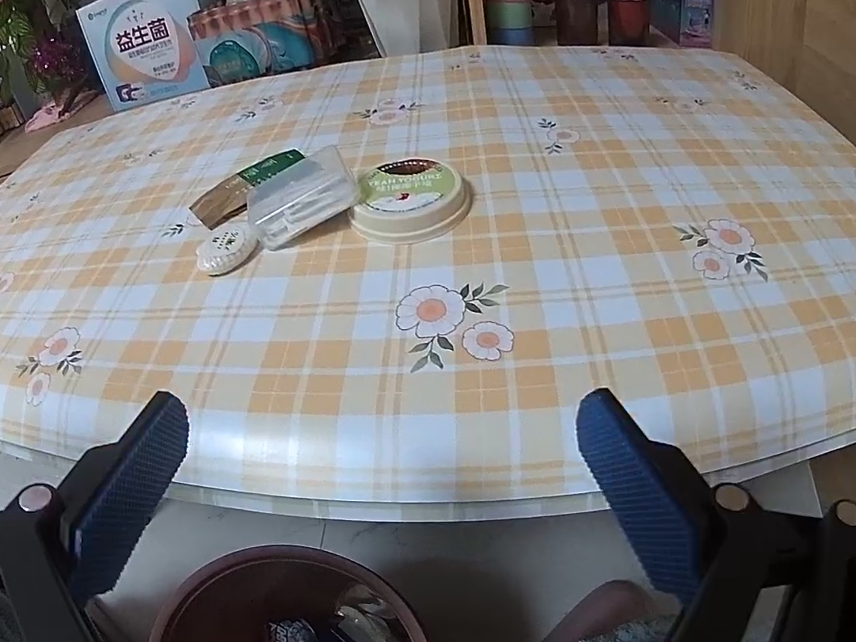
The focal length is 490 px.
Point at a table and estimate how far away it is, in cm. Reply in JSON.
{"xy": [303, 388], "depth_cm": 24.2}
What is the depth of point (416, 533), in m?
0.616
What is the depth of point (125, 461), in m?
0.079
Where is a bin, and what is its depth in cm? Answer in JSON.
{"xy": [192, 625], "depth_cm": 34.8}
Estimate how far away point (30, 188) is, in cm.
55.8
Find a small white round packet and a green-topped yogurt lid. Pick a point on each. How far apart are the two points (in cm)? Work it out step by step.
Small white round packet: at (224, 245), depth ≈ 32.6 cm
Green-topped yogurt lid: at (412, 198), depth ≈ 32.6 cm
Gap in the image plane ≈ 13.3 cm
Depth gap = 32.6 - 32.6 = 0.0 cm
Straight-line distance = sqrt(gap in the image plane^2 + depth gap^2) = sqrt(13.3^2 + 0.0^2) = 13.3 cm
